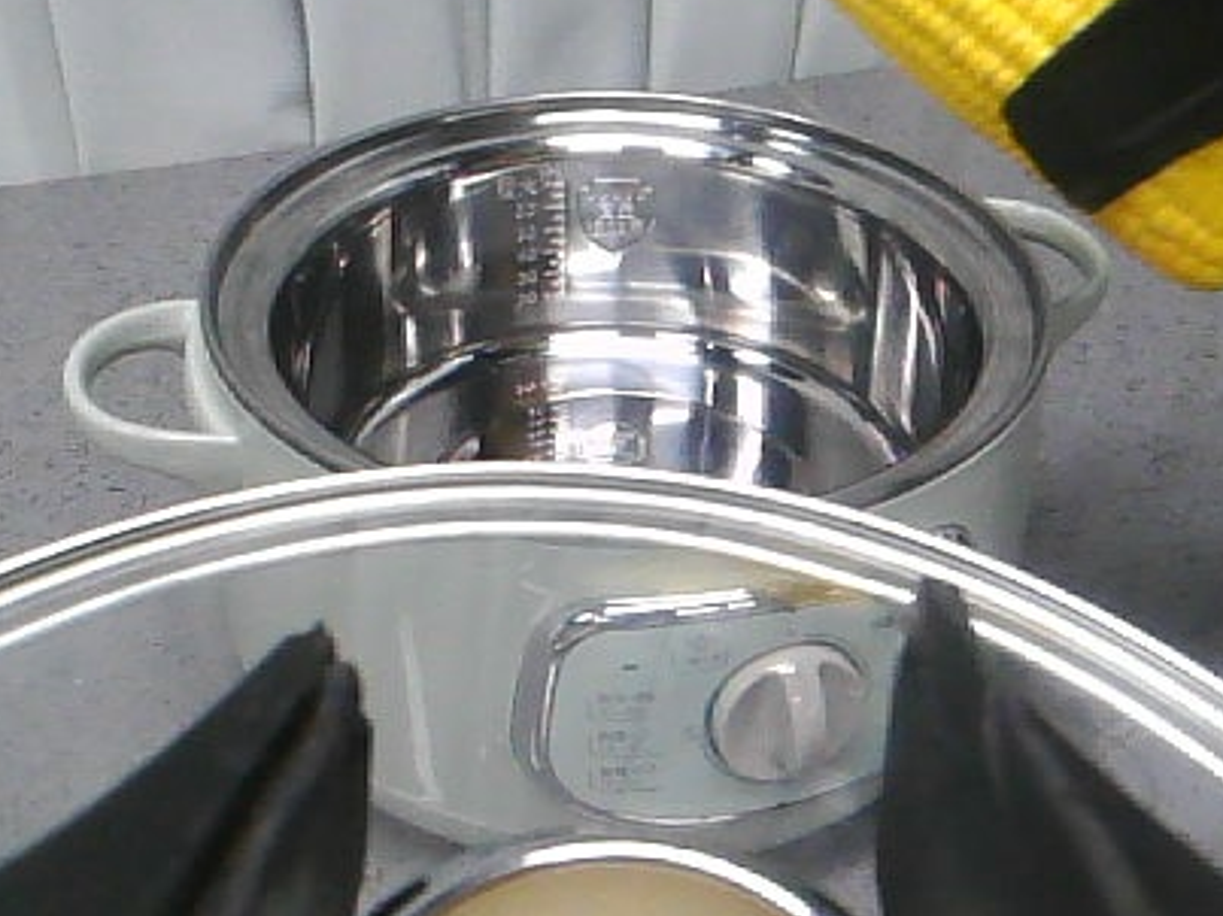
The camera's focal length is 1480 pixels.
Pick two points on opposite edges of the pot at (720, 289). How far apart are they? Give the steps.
Real size ~ 22.8 cm
Opposite edges: (206, 274), (1056, 342)
Size in the image = sqrt((1056 - 206)**2 + (342 - 274)**2) = 853 px
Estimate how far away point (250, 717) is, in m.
0.10
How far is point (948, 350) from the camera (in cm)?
43.2
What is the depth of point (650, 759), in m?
0.35
